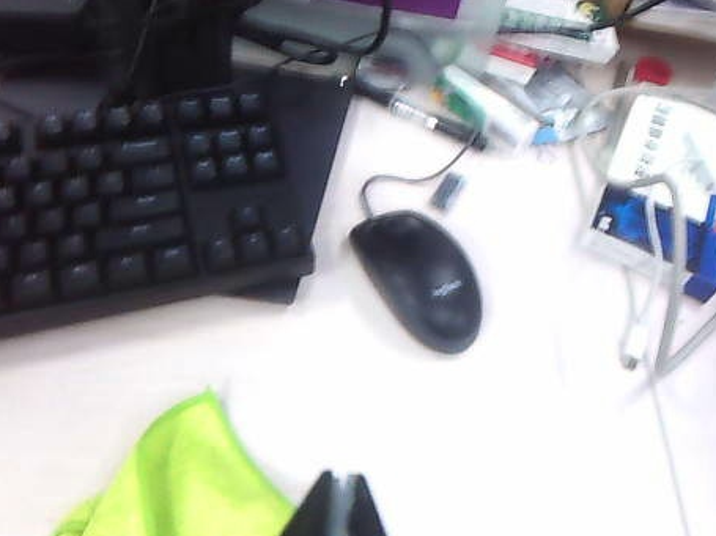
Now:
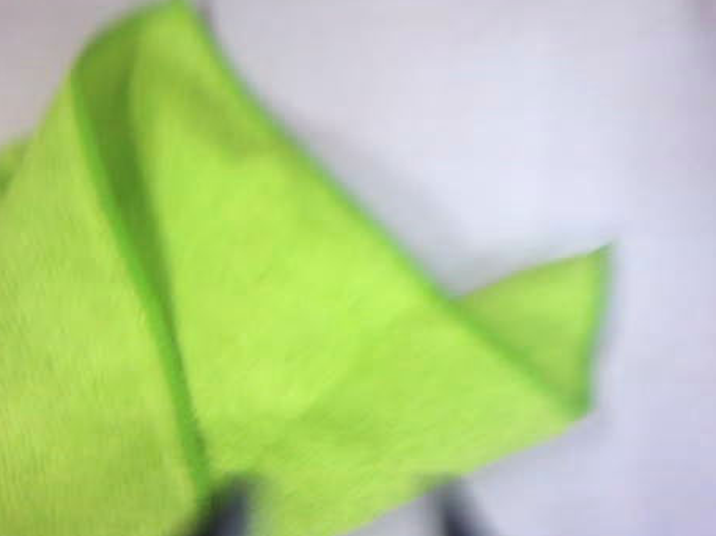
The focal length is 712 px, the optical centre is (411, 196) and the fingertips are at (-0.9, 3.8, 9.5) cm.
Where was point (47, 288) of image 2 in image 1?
out of view
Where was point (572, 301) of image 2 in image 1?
out of view
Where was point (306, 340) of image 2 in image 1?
out of view
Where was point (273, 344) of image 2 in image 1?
out of view
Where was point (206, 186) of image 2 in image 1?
[217, 525]
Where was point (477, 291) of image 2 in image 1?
out of view
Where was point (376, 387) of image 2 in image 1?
out of view
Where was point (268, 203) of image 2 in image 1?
out of view
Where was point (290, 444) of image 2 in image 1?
out of view
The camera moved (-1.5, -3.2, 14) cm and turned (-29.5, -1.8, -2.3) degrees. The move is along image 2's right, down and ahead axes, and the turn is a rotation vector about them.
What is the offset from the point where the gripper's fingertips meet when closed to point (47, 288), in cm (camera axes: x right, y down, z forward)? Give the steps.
Same point in image 1: out of view, so can't triangulate
Depth by eye: about 22.0 cm
Right of the camera: about -11.1 cm
Down from the camera: about 2.8 cm
From the fingertips = (right, down, depth) - fingertips = (-11.1, 2.8, 22.0) - (-0.9, 3.8, 9.5) = (-10.2, -1.0, 12.5) cm
Between the fingers? no
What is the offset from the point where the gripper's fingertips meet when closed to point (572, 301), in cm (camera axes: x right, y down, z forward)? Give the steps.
Same point in image 1: out of view, so can't triangulate
Depth by eye: about 24.7 cm
Right of the camera = (x - centre x) * depth / focal length = (572 - 411) * 24.7 / 712 = 5.6 cm
Down from the camera = (y - centre y) * depth / focal length = (301 - 196) * 24.7 / 712 = 3.6 cm
From the fingertips = (right, down, depth) - fingertips = (5.6, 3.6, 24.7) - (-0.9, 3.8, 9.5) = (6.5, -0.2, 15.2) cm
Between the fingers? no
